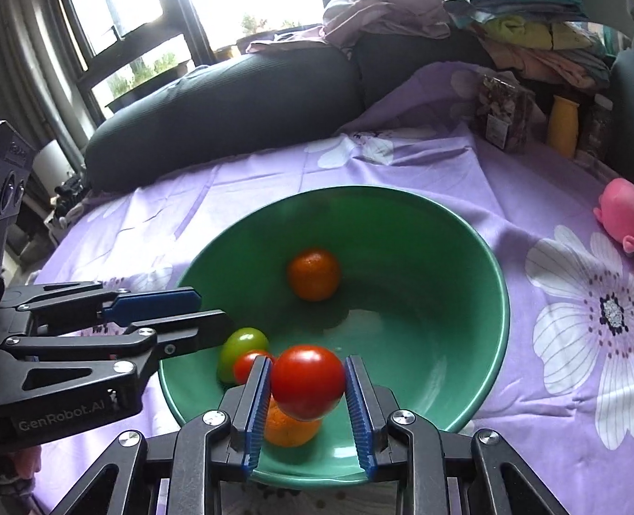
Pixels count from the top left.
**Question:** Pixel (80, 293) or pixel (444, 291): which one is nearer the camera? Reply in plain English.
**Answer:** That would be pixel (80, 293).

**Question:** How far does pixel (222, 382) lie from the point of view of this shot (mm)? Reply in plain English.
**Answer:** Close to 187 millimeters.

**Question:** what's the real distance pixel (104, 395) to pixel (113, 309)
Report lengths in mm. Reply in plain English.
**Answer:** Straight line: 77 millimeters.

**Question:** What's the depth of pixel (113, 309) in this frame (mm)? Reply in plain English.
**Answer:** The camera is 123 millimeters from pixel (113, 309).

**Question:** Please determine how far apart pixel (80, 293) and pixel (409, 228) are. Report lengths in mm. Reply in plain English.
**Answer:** I get 218 millimeters.

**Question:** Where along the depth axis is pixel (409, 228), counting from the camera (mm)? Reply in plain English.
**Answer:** It's about 205 millimeters away.

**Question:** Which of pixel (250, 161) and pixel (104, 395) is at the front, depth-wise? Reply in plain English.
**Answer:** Pixel (104, 395) is nearer.

